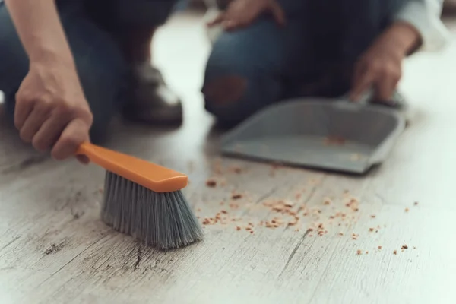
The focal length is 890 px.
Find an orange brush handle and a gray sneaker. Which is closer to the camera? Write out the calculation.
Orange brush handle: at (135, 169), depth ≈ 91.8 cm
Gray sneaker: at (152, 99), depth ≈ 130.1 cm
Compare the depths: 91.8 < 130.1
Closer: orange brush handle
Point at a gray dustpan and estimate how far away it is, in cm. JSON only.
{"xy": [318, 135], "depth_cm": 125.9}
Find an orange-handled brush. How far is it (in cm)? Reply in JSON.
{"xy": [144, 199], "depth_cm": 92.4}
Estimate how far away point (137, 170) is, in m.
0.915
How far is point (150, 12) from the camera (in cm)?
128.4
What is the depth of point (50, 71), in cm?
98.0
